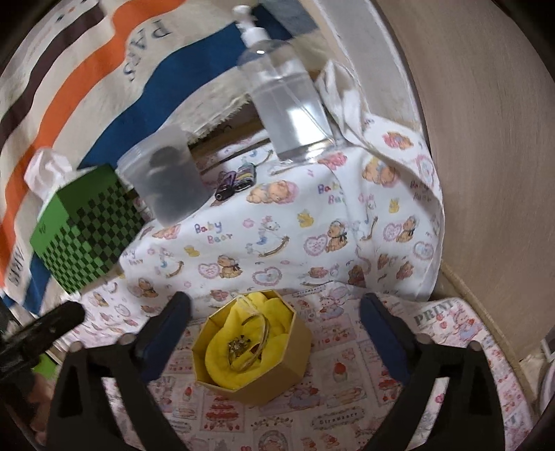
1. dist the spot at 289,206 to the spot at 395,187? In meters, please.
Taking depth into account, the spot at 289,206 and the spot at 395,187 are 0.119 meters apart.
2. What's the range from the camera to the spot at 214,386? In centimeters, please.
The estimated depth of the spot at 214,386 from the camera is 14.3 centimeters.
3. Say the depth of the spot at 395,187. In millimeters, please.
The z-distance from the camera to the spot at 395,187 is 200 millimeters.
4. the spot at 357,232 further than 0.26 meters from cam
nope
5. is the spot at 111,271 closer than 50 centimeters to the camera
yep
